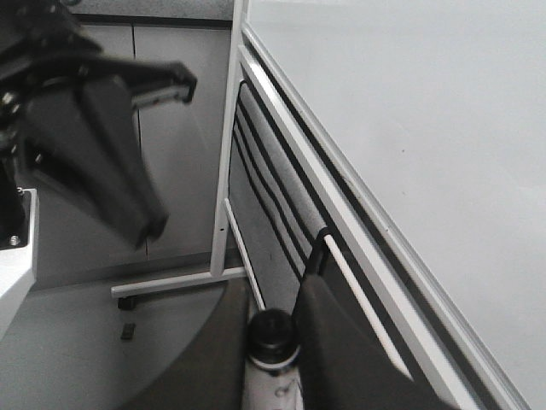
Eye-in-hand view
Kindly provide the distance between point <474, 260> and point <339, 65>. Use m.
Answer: 0.242 metres.
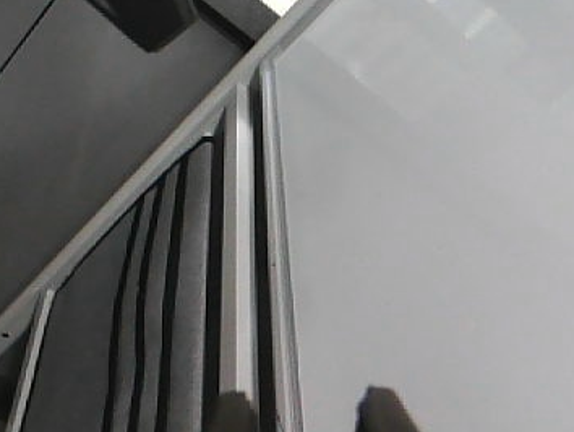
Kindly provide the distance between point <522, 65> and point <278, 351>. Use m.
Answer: 0.229 metres.
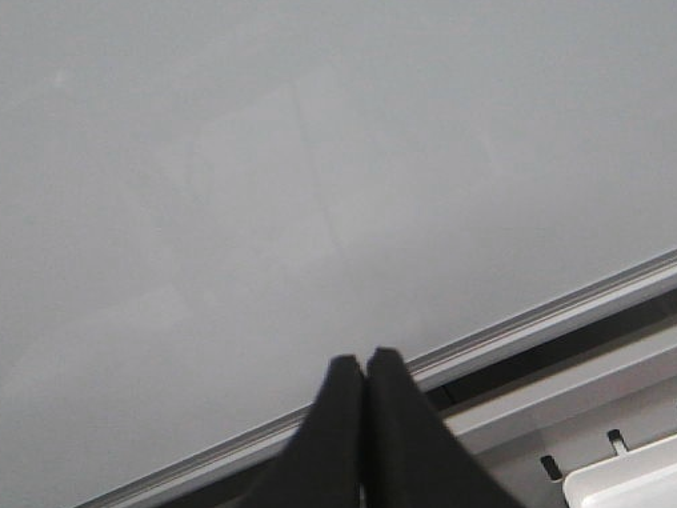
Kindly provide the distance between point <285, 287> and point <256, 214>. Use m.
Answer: 0.040 metres.
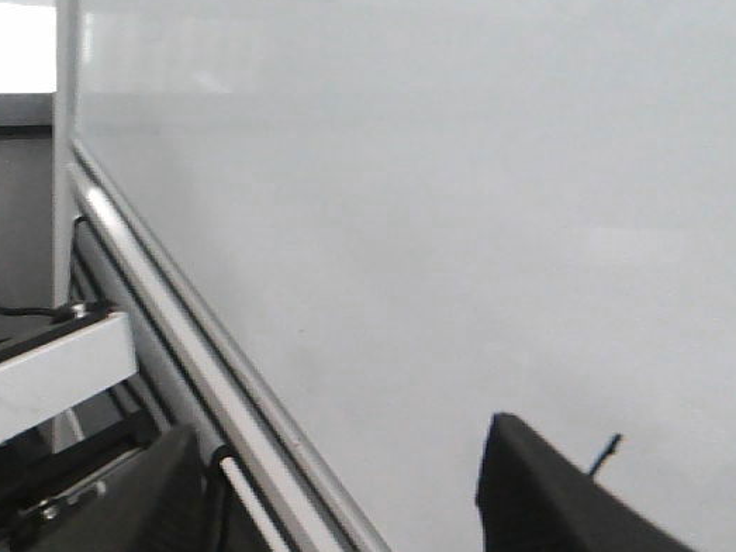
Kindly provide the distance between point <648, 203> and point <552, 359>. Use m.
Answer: 0.070 metres.
